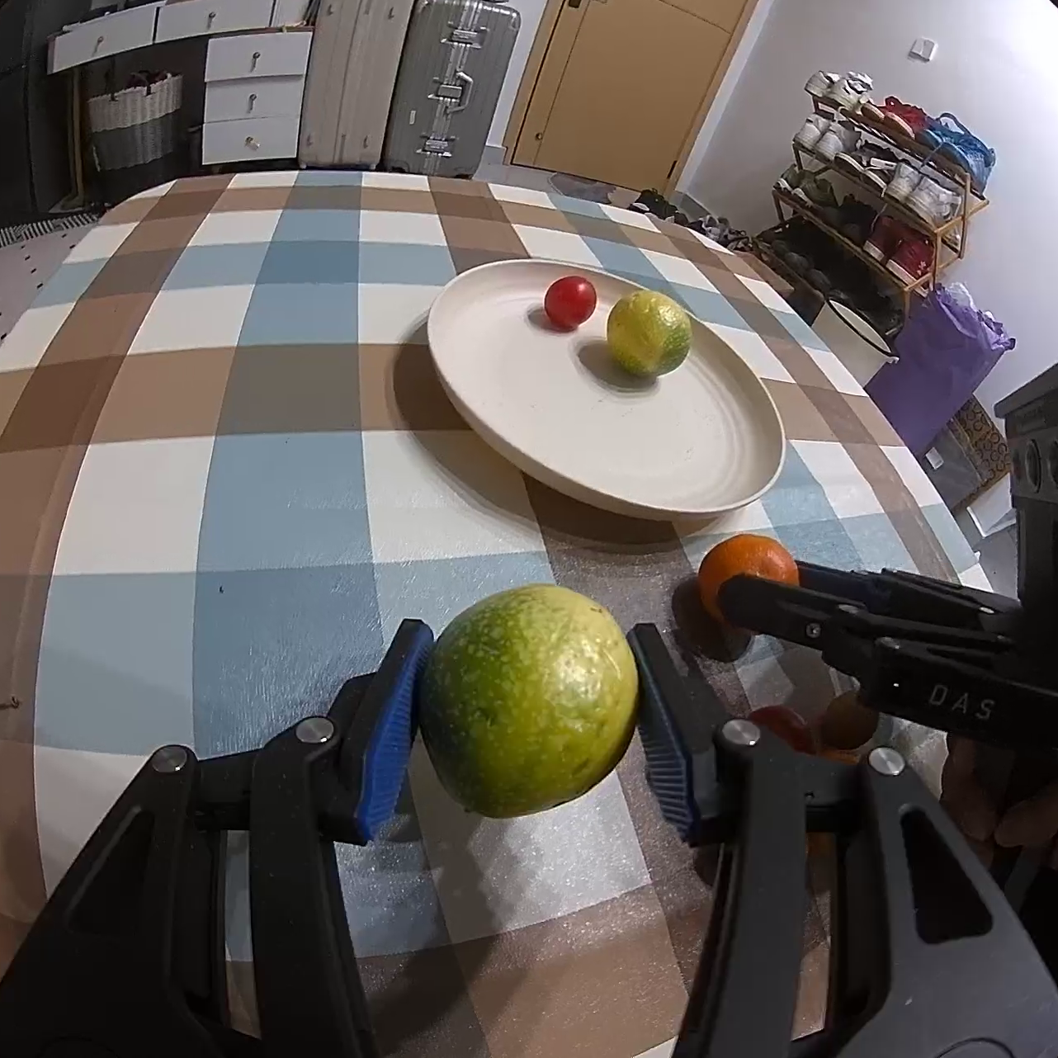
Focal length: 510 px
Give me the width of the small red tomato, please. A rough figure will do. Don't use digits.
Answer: three centimetres
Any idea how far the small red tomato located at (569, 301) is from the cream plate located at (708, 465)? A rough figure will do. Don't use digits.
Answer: twelve centimetres
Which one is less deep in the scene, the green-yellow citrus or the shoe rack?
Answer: the green-yellow citrus
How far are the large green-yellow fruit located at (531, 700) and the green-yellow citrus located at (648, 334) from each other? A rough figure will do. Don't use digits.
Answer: twenty-one centimetres
